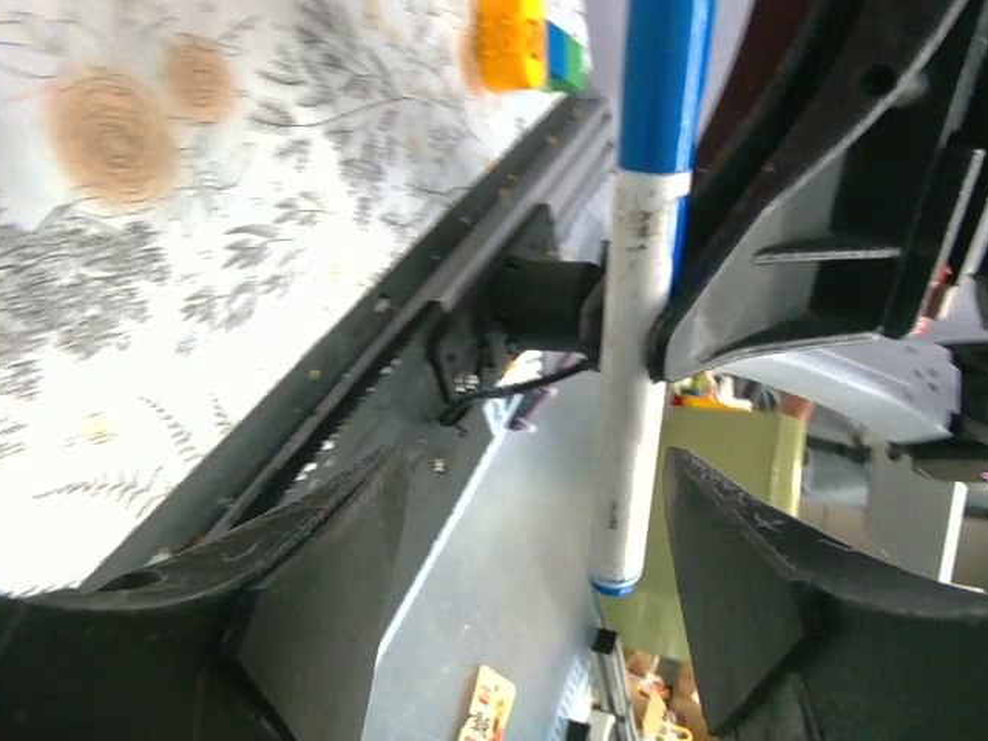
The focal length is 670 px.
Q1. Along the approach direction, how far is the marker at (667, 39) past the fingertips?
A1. In the pointing direction, the distance still to close between the jaws and the marker at (667, 39) is 4.0 cm.

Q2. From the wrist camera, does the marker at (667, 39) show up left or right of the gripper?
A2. For alignment with the marker at (667, 39), the direction of travel is right.

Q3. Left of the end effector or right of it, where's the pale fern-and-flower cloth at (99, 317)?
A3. The pale fern-and-flower cloth at (99, 317) is positioned to the gripper's left.

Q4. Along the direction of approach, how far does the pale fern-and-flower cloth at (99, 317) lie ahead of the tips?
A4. Counting only the direction the gripper points, the pale fern-and-flower cloth at (99, 317) is ahead of the jaw tips by 6.7 cm.

